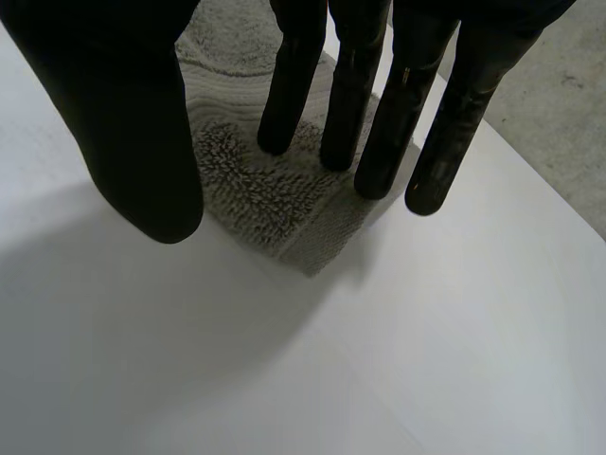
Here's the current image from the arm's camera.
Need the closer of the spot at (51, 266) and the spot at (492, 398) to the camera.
The spot at (51, 266)
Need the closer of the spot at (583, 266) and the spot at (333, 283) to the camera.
The spot at (333, 283)
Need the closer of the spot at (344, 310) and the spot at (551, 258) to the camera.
The spot at (344, 310)
